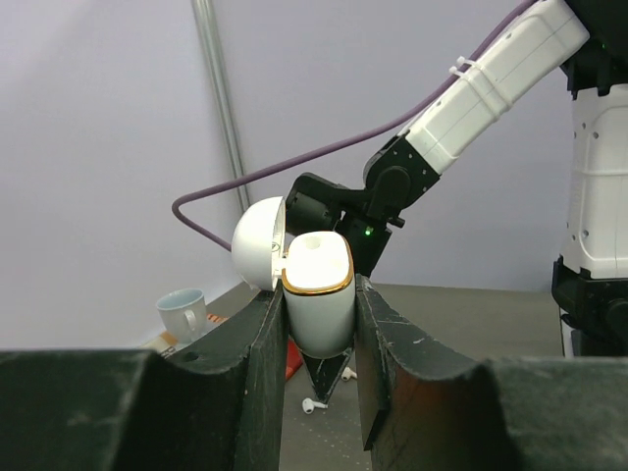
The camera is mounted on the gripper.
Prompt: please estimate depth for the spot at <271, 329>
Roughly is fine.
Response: approx. 95mm

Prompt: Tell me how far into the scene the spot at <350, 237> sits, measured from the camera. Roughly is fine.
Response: approx. 398mm

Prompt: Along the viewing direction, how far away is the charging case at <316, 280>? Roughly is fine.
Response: approx. 115mm

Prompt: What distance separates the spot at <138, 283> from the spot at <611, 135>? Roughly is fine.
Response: approx. 788mm

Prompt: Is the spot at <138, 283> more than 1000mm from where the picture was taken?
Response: nope

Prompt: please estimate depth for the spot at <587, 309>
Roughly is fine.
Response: approx. 400mm

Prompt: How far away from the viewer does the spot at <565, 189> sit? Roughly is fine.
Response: approx. 683mm

